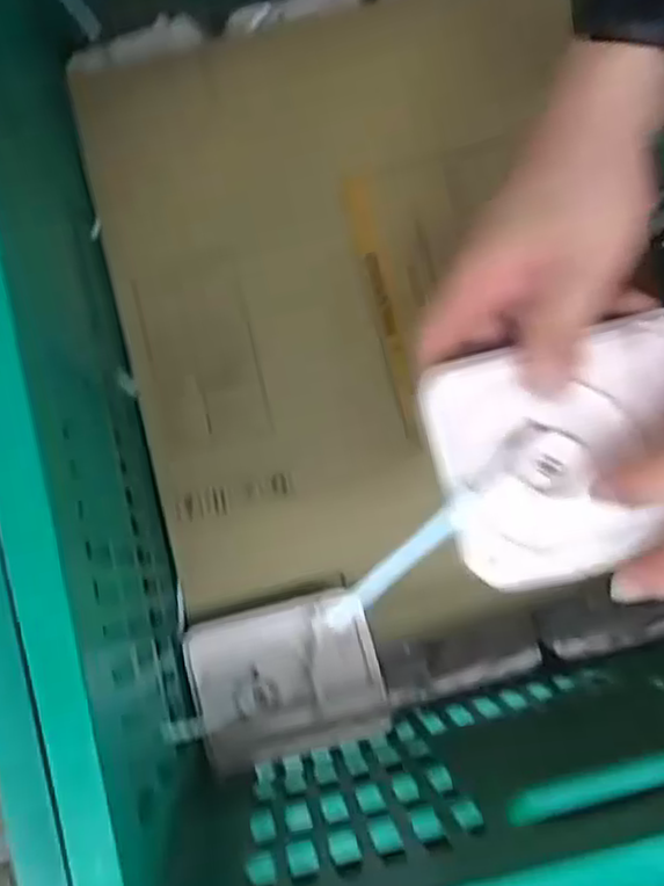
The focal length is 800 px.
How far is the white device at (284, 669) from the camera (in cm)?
54.0
